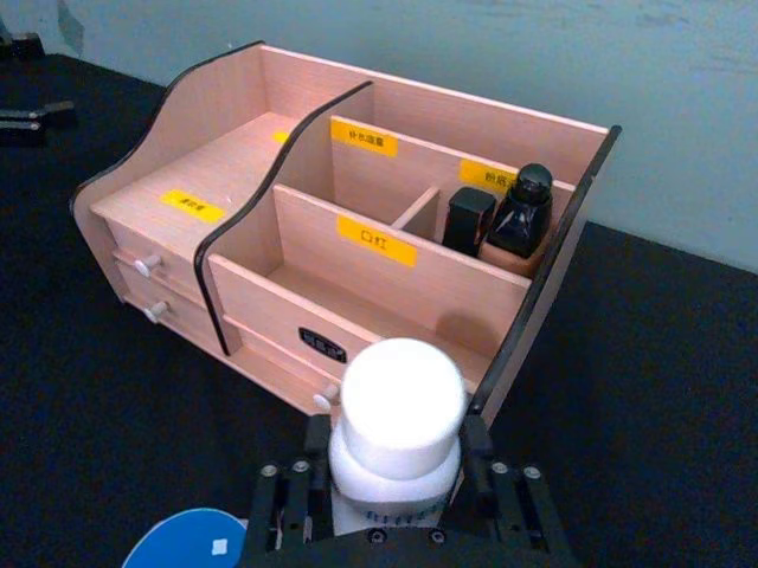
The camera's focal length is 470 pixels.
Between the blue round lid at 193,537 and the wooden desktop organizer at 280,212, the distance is 0.18 metres.
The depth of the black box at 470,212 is 0.23 metres.
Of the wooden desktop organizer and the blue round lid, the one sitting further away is the wooden desktop organizer.
